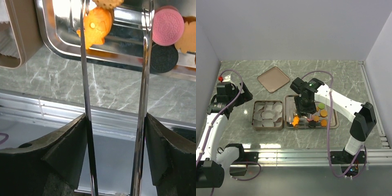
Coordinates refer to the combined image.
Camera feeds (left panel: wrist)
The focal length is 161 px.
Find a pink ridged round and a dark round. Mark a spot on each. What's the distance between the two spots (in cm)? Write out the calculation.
Pink ridged round: at (168, 26), depth ≈ 20.6 cm
Dark round: at (164, 58), depth ≈ 23.4 cm
Gap across the image ≈ 3.5 cm
Depth gap = 23.4 - 20.6 = 2.8 cm
Total distance = √(gap across the image² + depth gap²) = √(3.5² + 2.8²) = 4.5 cm
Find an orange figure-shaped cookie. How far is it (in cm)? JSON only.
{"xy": [95, 25], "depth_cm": 21.0}
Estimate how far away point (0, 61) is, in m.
0.22
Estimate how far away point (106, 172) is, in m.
0.55
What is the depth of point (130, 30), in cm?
22.8
